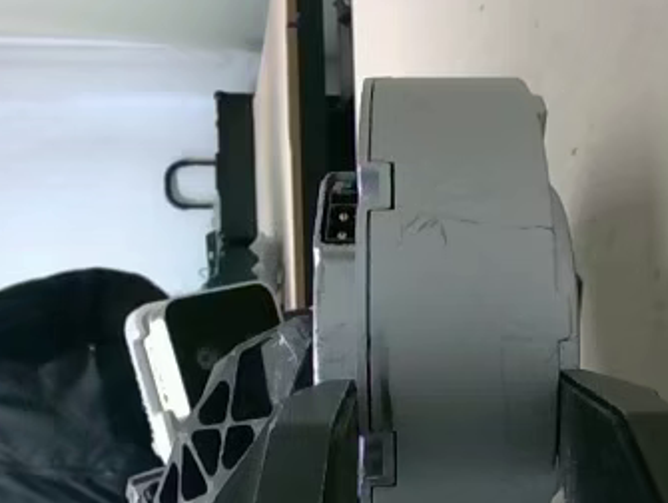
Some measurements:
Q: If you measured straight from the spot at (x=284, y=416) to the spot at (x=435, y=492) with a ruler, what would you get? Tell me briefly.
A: Roughly 29 mm.
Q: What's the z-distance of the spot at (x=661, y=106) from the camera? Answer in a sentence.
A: It's 199 mm away.
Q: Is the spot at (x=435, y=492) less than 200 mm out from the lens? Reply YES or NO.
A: YES
